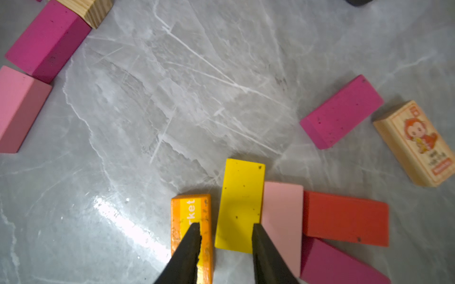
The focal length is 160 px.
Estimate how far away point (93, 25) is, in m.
0.145
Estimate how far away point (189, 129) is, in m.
0.138
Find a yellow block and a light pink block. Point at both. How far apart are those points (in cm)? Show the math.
Yellow block: at (240, 204), depth ≈ 11.8 cm
Light pink block: at (282, 217), depth ≈ 11.7 cm
Difference across the image ≈ 3.1 cm
Depth difference = 11.8 − 11.7 = 0.1 cm
Straight-line distance = √(difference across the image² + depth difference²) = √(3.1² + 0.1²) = 3.1 cm
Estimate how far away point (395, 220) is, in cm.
13.2
